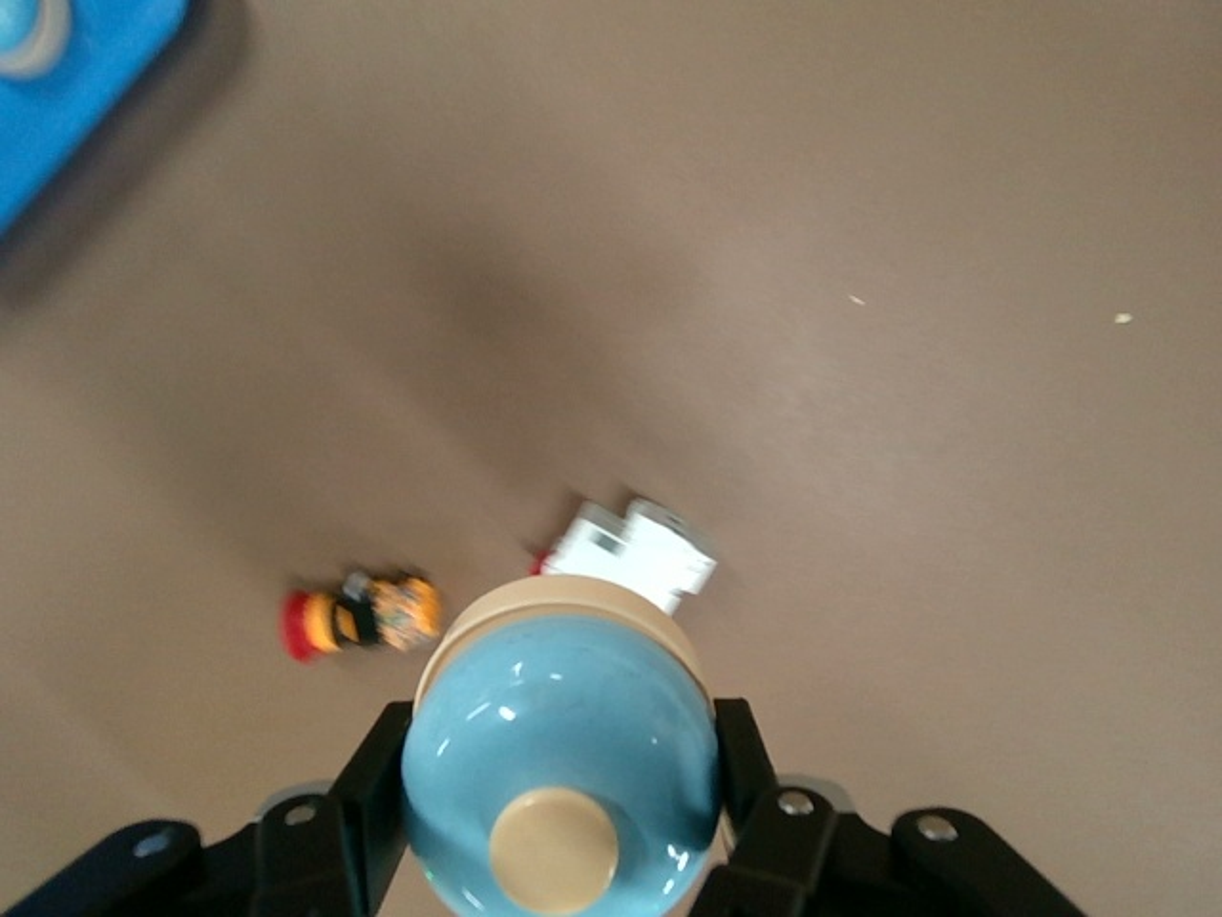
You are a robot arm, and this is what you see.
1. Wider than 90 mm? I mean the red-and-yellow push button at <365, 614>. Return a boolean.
false
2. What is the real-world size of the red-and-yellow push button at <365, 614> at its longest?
My estimate is 85 mm.
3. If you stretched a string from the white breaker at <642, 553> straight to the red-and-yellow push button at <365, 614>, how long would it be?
Around 150 mm, point to point.
